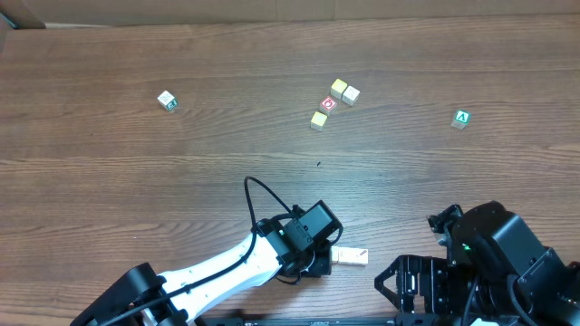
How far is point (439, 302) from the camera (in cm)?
48.4
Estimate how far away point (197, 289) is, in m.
0.467
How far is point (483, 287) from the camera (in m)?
0.451
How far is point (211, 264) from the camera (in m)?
0.503
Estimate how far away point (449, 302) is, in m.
0.491
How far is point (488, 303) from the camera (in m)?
0.448
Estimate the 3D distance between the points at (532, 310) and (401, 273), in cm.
14.5
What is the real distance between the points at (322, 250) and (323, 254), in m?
0.008
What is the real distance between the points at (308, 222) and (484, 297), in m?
0.276
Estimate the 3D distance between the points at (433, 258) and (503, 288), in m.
0.084
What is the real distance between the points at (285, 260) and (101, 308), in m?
0.241
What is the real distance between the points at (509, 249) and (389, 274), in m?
0.177
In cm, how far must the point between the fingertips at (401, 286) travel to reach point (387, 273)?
6.8
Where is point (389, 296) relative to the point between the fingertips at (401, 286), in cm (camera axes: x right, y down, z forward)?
-3.2, -0.6, -6.3
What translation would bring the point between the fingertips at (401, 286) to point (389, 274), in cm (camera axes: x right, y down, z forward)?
-3.0, -3.2, -5.7
